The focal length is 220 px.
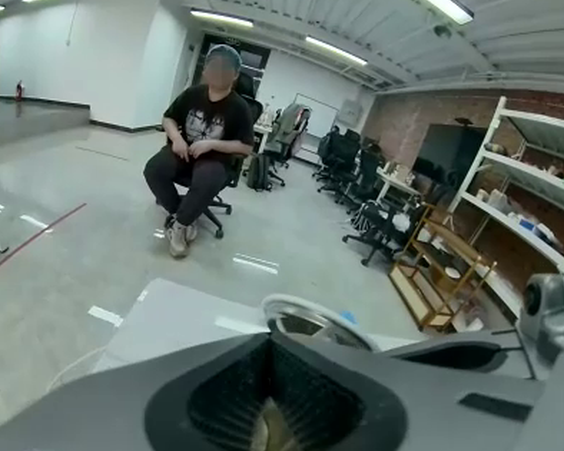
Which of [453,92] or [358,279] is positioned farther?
[453,92]

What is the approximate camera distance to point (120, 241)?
3.685 feet

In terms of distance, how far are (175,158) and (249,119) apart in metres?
0.505

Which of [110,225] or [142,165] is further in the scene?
[142,165]

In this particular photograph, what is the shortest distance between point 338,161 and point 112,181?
309.8 cm

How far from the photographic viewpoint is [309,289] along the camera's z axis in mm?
1395

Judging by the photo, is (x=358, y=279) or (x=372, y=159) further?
(x=372, y=159)

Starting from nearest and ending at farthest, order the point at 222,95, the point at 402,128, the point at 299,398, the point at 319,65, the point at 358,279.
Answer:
1. the point at 299,398
2. the point at 222,95
3. the point at 358,279
4. the point at 402,128
5. the point at 319,65

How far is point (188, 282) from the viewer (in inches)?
42.49

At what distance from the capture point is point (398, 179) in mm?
3231

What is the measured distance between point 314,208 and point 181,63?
427.5 cm

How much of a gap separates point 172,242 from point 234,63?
1085mm

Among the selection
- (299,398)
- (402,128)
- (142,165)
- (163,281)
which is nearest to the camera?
(299,398)

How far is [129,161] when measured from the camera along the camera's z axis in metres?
2.161

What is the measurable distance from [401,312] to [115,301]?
73.96 inches

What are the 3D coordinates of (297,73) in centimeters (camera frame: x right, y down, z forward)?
(38.2, -351.9, 443.8)

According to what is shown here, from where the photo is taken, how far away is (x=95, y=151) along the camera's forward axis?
81.89 inches

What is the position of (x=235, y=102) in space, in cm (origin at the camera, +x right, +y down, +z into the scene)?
(-26.8, -73.1, 116.4)

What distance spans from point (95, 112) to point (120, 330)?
4563mm

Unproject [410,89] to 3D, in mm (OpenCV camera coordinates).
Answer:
(2511, -2645, 3512)

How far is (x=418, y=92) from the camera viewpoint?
3.366m

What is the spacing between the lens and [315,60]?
4.172 meters

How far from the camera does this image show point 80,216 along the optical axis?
112.8 centimetres
